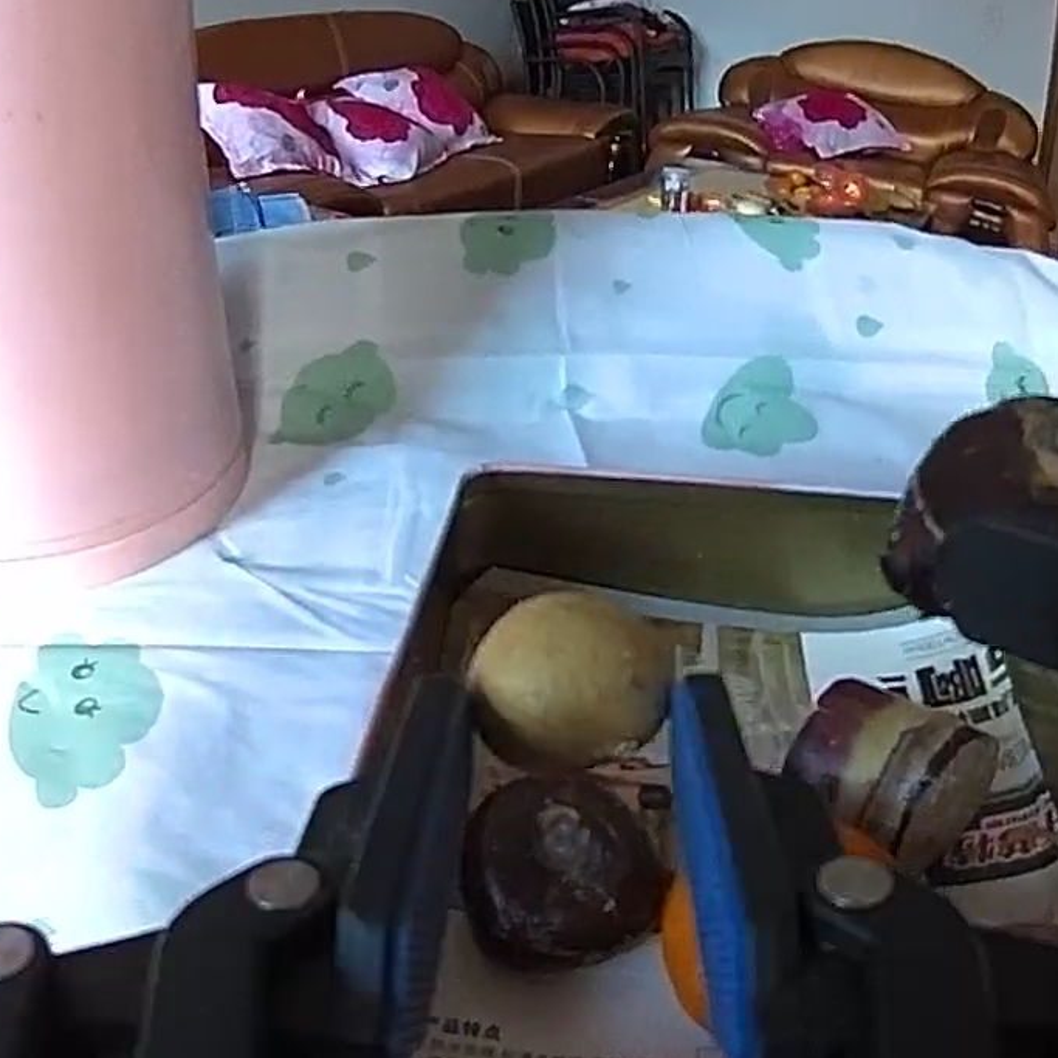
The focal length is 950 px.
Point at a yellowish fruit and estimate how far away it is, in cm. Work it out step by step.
Location: (575, 674)
Edge pixels: (565, 766), (577, 590)
Span in the image = √((577 − 565)² + (766 − 590)²) = 176 px
Real span ≈ 2.3 cm
Depth = focal length × real span / span in the image = 950 × 2.3 / 176 = 12.4 cm
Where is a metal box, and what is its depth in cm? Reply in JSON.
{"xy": [642, 490], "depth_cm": 25.7}
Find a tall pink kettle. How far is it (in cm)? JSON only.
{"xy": [37, 195], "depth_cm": 22.4}
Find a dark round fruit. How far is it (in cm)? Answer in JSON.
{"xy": [558, 871], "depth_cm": 16.3}
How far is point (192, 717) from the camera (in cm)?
22.2
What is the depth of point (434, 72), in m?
3.343
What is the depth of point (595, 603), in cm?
12.6
